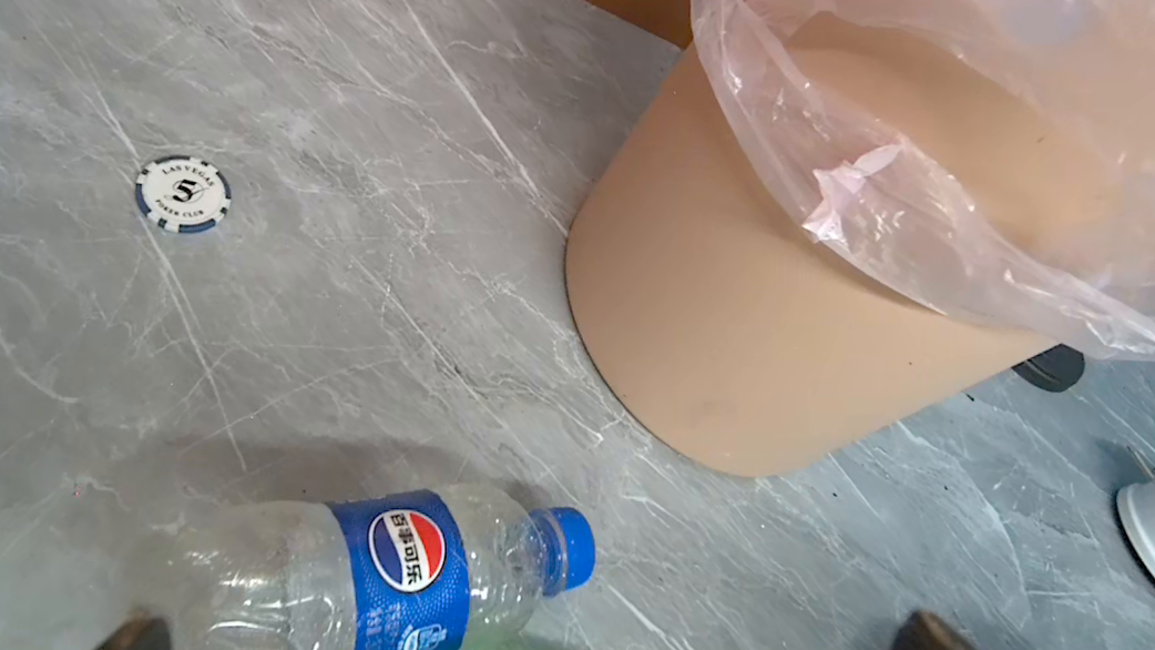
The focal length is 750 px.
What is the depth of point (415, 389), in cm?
34.5
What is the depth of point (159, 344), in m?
0.30
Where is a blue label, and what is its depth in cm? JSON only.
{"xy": [401, 530], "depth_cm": 24.9}
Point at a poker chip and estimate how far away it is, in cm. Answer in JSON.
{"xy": [180, 188], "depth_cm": 34.3}
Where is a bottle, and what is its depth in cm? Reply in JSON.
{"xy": [313, 599], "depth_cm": 22.1}
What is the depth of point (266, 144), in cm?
38.3
